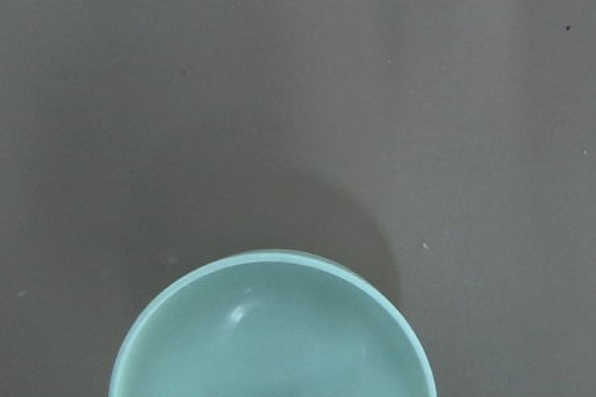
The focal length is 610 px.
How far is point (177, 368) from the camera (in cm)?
28.2
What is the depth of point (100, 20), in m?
0.293
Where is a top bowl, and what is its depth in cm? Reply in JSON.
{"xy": [268, 342], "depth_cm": 29.9}
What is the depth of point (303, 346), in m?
0.299
